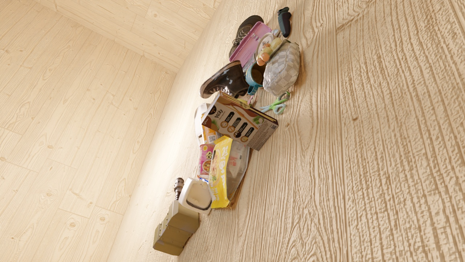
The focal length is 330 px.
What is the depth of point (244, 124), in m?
0.90
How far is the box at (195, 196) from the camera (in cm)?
109.3
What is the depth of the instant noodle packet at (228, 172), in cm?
103.0
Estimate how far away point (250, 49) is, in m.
1.26
